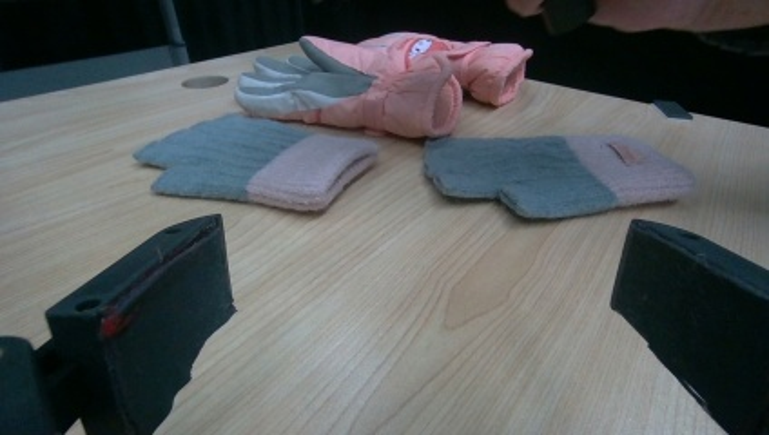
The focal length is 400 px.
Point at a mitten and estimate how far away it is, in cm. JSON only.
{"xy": [243, 158], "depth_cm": 26.5}
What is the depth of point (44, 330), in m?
0.159
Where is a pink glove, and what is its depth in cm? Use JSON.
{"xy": [486, 64], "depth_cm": 35.5}
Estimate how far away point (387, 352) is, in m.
0.153
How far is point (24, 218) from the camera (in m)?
0.222
